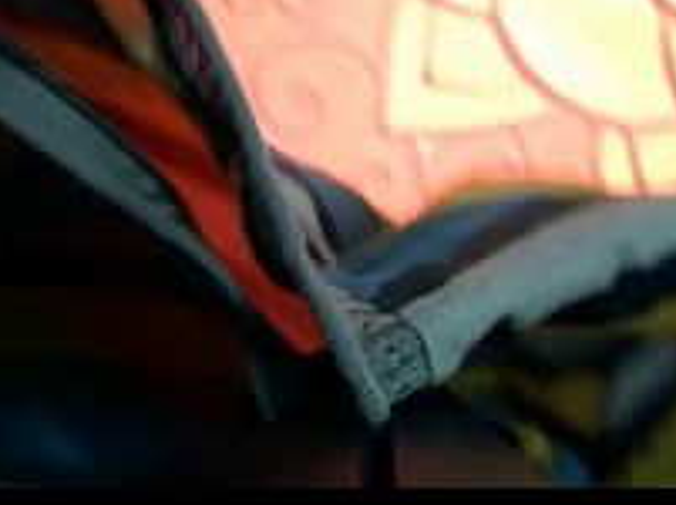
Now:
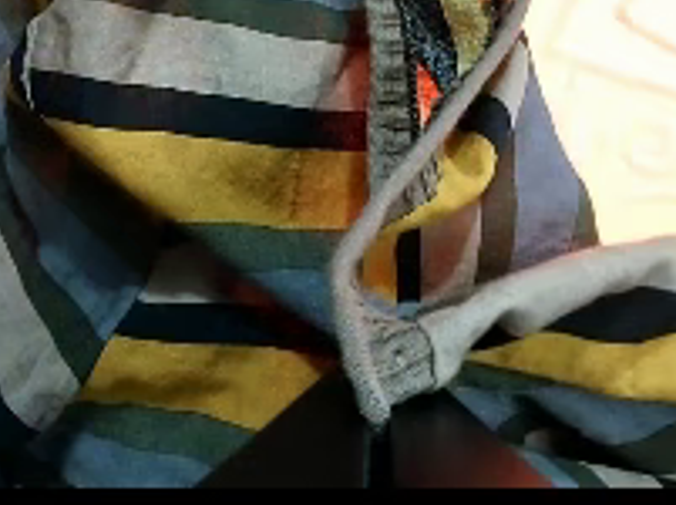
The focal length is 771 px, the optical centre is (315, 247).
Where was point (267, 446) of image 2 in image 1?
on the gripper
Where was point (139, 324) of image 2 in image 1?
out of view
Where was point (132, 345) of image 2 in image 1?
out of view
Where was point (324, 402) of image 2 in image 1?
on the gripper
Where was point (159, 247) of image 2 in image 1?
out of view
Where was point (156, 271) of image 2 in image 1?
out of view
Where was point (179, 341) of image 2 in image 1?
out of view
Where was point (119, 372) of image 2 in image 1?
out of view
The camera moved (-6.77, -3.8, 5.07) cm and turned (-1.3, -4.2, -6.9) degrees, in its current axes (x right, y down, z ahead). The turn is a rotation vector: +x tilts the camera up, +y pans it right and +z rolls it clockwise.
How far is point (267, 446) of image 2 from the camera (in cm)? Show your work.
In image 1: it moves with the camera, so can't triangulate
Depth ≈ 11.4 cm
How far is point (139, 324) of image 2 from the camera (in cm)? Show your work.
In image 1: out of view, so can't triangulate
Depth ≈ 25.9 cm
